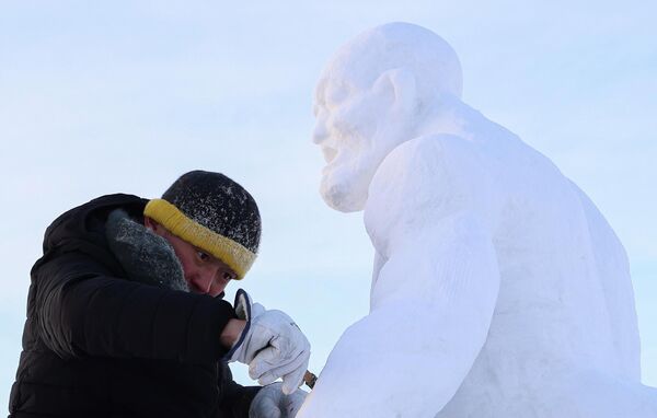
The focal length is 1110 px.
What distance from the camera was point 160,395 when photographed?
3.10m

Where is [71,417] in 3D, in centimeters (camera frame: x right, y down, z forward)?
(-69, 56, 296)

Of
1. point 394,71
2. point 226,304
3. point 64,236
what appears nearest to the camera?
point 226,304

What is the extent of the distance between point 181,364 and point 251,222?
0.49 m

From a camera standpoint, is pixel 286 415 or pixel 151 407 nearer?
pixel 151 407

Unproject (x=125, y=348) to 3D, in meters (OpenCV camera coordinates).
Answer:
(-0.50, 0.34, 2.73)

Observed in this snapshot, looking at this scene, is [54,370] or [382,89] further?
[382,89]

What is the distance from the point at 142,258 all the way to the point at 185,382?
394 millimetres

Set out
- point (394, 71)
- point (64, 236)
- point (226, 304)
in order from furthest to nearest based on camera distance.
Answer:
point (394, 71) → point (64, 236) → point (226, 304)

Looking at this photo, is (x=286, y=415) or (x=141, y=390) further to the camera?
(x=286, y=415)

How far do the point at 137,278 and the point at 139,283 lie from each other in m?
0.30

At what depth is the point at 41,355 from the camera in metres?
3.04

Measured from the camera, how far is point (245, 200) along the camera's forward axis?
11.0 feet

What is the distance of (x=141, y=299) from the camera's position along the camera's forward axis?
2.69 m

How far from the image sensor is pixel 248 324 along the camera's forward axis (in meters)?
2.60

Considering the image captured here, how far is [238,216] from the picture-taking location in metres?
3.32

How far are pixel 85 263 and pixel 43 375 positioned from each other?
326 mm

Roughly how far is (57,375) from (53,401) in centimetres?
7

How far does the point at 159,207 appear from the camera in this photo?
3316 millimetres

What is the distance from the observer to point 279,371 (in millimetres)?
2656

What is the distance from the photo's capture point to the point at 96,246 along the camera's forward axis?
3076 millimetres

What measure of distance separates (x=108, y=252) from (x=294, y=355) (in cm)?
72

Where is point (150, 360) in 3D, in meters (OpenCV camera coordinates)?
(-0.50, 0.42, 3.09)
